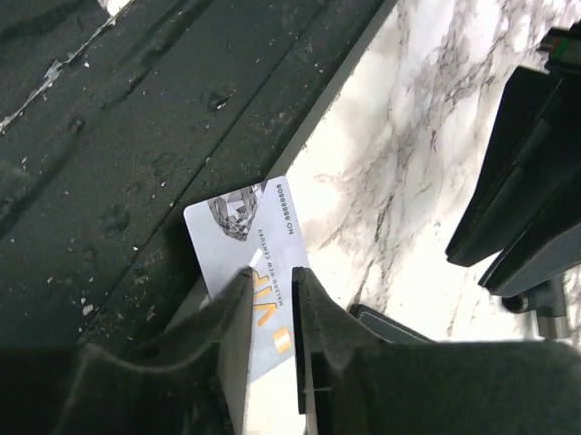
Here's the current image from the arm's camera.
[request] Roughly how far is point (449,105) from point (161,415) in the actual scene, in inches?
[reply] Roughly 10.6 inches.
[request] Report the depth difference of point (449,105) with respect to point (321,1). [inches]
[reply] by 2.5 inches
[request] Depth reading at point (463,186), in inches?
[reply] It's about 10.9 inches away.
